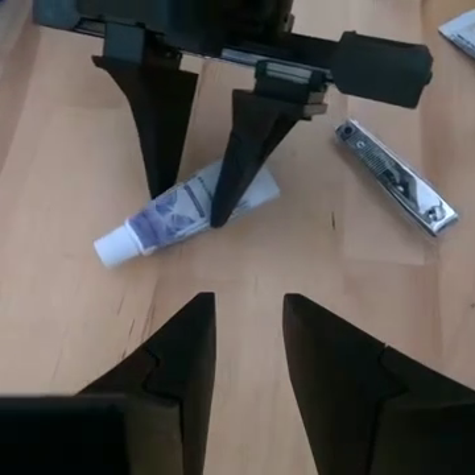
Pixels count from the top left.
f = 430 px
### To grasp the silver nail clipper, what opening width is needed?
The silver nail clipper is roughly 0.7 inches across.

### How long is the silver nail clipper physically?
The longest visible dimension of the silver nail clipper is 3.1 inches.

